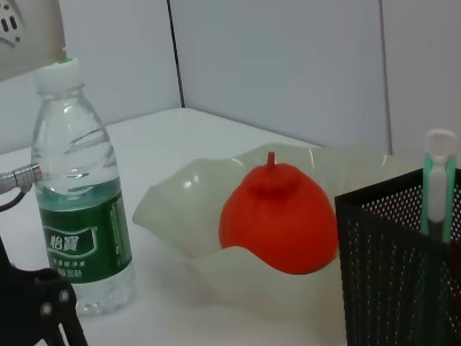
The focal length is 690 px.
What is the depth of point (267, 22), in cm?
79.9
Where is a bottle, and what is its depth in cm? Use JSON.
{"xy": [78, 190], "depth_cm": 46.6}
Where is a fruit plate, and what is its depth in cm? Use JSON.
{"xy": [181, 208], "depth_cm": 56.0}
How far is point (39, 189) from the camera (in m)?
0.476
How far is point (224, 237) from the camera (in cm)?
51.5
